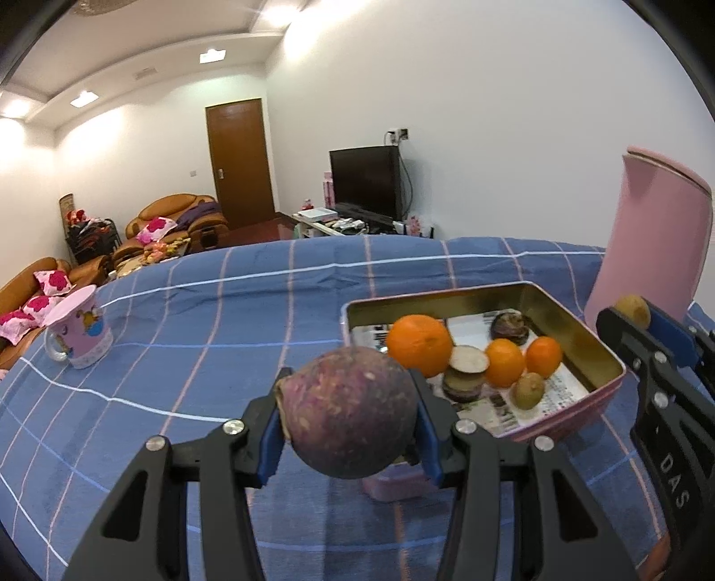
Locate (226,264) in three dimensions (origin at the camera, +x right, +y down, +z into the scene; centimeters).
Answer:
(-15.5, -5.2, 31.8)

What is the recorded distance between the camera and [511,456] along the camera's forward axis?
0.209 feet

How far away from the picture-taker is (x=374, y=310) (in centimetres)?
24.1

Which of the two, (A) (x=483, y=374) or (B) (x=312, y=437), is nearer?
(B) (x=312, y=437)

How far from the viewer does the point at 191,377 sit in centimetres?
22.4

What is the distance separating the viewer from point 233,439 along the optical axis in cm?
6.8

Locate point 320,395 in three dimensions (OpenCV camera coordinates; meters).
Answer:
(-0.009, 0.027, 0.078)

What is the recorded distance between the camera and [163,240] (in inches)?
98.12

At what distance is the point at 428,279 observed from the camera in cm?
28.8

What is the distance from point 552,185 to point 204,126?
432.3 cm

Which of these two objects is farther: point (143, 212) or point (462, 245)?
point (143, 212)

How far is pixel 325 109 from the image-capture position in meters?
2.013

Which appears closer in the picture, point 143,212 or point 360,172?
point 360,172

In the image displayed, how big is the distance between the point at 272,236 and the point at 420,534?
3637 millimetres

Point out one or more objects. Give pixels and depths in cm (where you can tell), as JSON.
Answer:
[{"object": "blue checked cloth", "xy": [224, 313], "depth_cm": 29.5}, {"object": "pink cartoon mug", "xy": [81, 329]}, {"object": "kiwi", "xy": [528, 390], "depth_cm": 15.8}, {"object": "pink tin box", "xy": [599, 393]}, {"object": "round purple fruit", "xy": [351, 416], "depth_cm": 7.4}]

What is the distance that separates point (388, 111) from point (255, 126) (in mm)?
3053

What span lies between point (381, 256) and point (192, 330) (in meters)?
0.235

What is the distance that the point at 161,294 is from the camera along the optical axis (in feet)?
1.033
